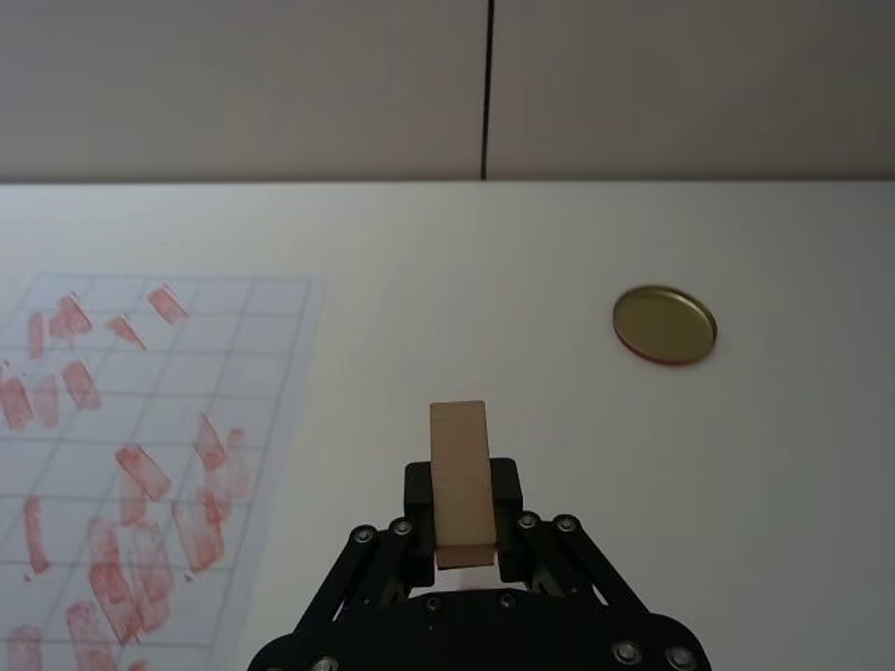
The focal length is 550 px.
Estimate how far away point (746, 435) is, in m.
0.308
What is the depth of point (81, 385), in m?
0.327
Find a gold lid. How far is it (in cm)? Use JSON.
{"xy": [660, 322], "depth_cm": 35.1}
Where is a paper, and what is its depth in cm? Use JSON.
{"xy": [150, 387], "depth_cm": 32.6}
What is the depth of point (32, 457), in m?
0.298
